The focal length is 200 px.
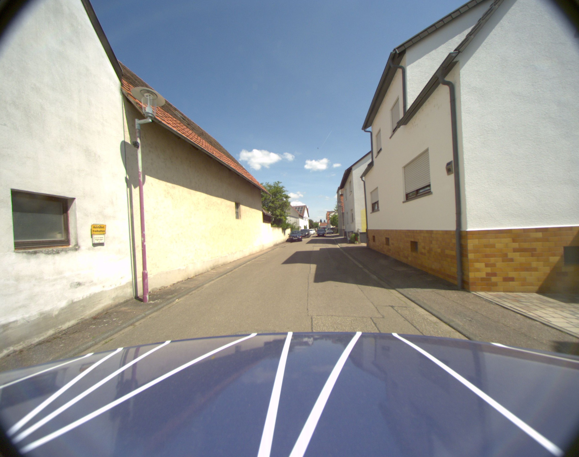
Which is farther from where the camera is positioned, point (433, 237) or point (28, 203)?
point (433, 237)

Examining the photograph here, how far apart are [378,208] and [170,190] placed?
1011 centimetres

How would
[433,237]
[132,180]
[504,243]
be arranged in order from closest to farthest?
1. [504,243]
2. [132,180]
3. [433,237]

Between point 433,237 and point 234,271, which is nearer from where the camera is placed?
point 433,237

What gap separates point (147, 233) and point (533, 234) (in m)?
8.92

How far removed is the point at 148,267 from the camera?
5.54 meters

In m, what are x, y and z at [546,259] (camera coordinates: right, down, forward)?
(4.98, 0.56, 3.97)

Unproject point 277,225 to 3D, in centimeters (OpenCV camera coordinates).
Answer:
(-158, -58, 2503)

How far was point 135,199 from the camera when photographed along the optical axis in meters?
4.77

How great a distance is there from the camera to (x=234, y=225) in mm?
11158

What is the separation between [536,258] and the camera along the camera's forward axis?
13.3ft

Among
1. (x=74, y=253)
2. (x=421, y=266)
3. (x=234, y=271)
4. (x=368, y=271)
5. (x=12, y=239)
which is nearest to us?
(x=12, y=239)

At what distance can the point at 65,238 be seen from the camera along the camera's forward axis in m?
3.72

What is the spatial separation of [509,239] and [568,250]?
0.99m

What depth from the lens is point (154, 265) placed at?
5.75 metres

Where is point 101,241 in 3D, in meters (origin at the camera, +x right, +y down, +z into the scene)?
(-4.03, 0.22, 4.34)

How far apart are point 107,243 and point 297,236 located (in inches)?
852

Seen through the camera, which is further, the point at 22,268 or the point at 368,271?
the point at 368,271

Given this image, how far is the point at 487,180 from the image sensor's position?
4141mm

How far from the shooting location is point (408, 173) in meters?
7.20

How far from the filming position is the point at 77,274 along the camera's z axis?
378 cm

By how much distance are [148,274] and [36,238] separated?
7.80 ft

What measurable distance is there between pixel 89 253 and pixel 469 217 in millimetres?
7780
